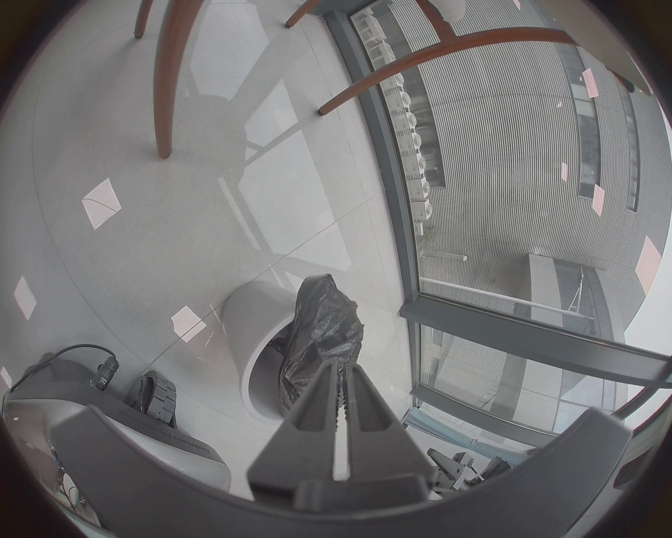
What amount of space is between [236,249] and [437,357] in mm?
1528

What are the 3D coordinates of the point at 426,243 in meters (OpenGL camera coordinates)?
(0.423, 0.117, -0.787)

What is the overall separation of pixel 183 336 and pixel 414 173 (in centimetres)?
88.0

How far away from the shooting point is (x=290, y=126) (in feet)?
1.232

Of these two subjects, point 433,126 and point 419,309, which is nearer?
point 433,126

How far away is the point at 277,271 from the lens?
0.443 meters

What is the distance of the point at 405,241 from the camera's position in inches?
29.92

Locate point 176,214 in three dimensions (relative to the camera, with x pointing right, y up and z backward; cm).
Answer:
(-29.9, 10.2, -26.7)

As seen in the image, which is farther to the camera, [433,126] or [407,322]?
[407,322]

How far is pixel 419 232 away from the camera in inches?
30.48

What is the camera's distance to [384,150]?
56.9cm

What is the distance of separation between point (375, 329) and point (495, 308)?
622mm

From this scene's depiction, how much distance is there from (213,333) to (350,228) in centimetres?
49.1

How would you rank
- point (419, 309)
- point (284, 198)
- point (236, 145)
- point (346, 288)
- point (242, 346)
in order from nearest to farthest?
point (242, 346) → point (236, 145) → point (284, 198) → point (346, 288) → point (419, 309)

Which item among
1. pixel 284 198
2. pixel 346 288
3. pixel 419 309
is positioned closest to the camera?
pixel 284 198

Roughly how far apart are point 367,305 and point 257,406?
1.918 feet

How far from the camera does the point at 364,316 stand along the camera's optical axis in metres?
0.748

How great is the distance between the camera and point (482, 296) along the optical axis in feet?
2.408

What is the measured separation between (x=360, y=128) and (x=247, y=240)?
52.9cm

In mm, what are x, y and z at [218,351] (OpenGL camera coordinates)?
(-279, -199, -370)

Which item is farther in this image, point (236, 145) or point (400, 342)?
point (400, 342)

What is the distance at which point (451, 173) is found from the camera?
1.763 ft

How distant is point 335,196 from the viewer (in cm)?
52.0
